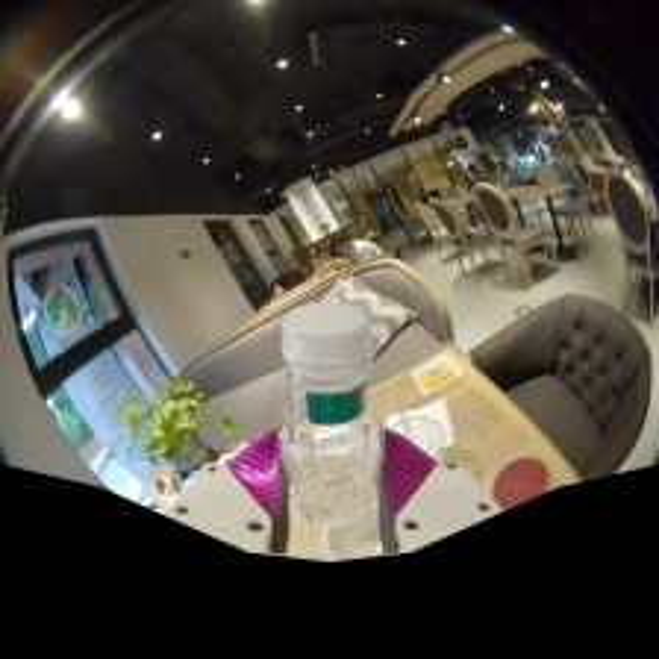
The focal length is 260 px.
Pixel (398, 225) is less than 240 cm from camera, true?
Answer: No.
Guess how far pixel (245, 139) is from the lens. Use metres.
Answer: ~2.782 m.
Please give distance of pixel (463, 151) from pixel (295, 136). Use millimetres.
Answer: ~4190 mm.
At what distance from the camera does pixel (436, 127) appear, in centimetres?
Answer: ~439.7 cm.
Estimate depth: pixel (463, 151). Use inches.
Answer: ~178.5 in.
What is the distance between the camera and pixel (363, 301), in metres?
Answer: ~1.268 m.
